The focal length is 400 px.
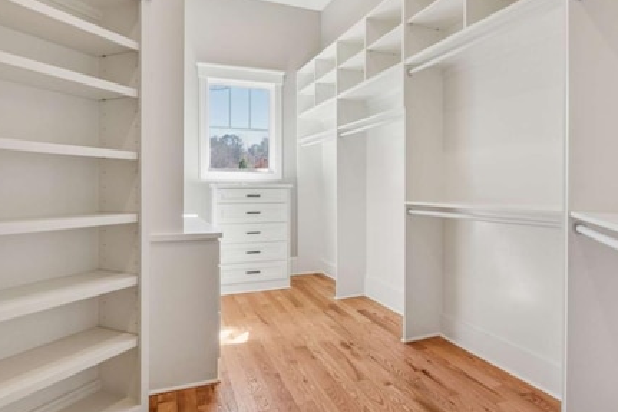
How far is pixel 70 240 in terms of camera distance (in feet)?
5.70

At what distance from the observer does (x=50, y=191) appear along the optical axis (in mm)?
1663

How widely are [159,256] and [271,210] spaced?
207 centimetres

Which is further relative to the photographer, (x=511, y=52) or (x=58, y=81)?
(x=511, y=52)

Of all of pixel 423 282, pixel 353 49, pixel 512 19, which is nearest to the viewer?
pixel 512 19

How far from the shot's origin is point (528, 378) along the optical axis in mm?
2023

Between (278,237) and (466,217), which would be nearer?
(466,217)

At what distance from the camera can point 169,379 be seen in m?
2.02

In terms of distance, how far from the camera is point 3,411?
4.95 feet

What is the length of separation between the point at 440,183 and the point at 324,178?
81.1 inches

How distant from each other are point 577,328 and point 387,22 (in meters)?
2.54

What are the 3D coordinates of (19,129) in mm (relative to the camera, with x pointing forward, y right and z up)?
(1567, -1105, 294)

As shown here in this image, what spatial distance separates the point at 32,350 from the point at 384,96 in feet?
9.35

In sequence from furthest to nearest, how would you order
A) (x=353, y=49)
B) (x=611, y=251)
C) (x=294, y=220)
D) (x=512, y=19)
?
(x=294, y=220)
(x=353, y=49)
(x=512, y=19)
(x=611, y=251)

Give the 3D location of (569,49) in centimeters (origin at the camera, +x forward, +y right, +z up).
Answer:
(144, 98, 59)

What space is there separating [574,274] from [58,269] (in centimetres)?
205

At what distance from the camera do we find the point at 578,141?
1454mm

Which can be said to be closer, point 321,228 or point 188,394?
point 188,394

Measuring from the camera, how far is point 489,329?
2.30 metres

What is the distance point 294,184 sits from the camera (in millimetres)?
4575

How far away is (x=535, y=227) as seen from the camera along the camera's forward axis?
2003 millimetres

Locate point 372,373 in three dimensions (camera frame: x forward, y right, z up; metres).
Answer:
(2.15, 0.34, -0.89)

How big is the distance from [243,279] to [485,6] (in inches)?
118
